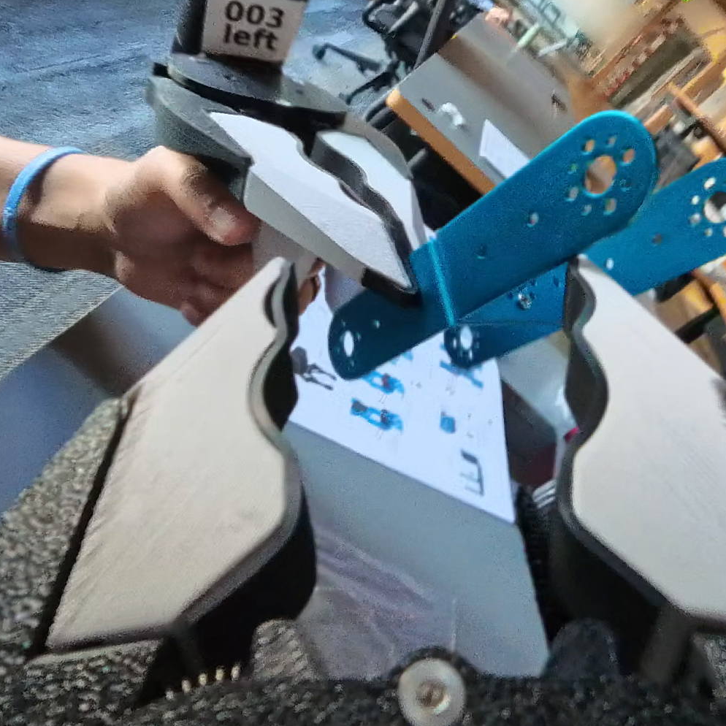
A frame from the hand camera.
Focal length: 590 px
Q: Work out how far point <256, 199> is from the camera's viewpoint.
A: about 7.2 in
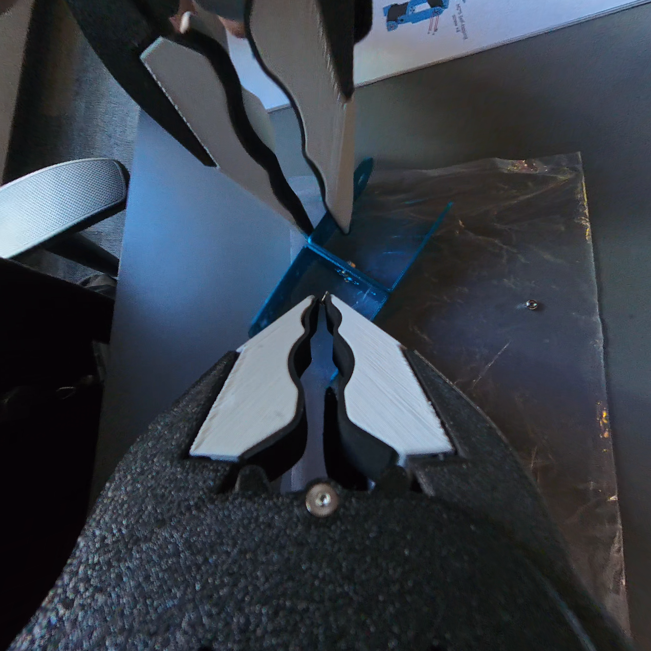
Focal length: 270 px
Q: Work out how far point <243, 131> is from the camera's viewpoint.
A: about 4.7 in
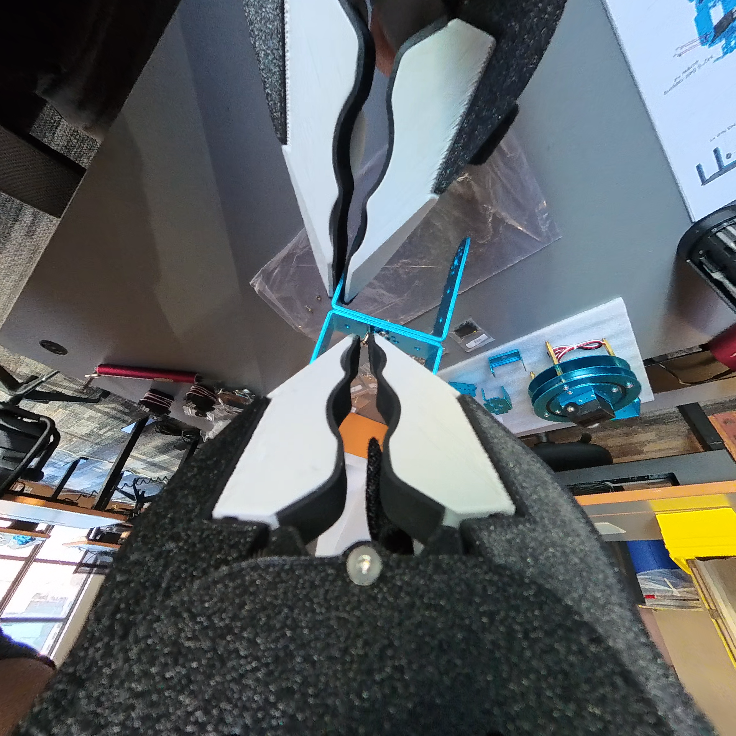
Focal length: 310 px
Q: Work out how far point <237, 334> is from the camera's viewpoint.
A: about 17.8 in
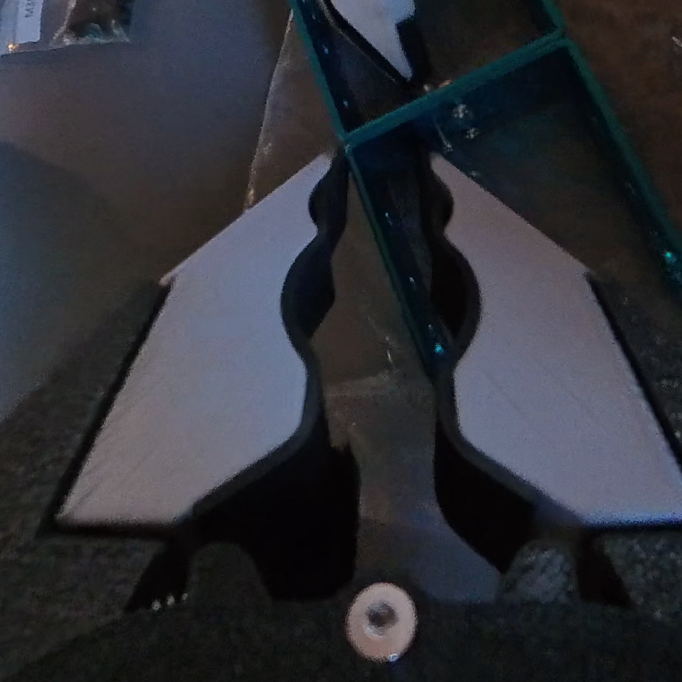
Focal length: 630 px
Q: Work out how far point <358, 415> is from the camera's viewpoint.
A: about 6.3 in
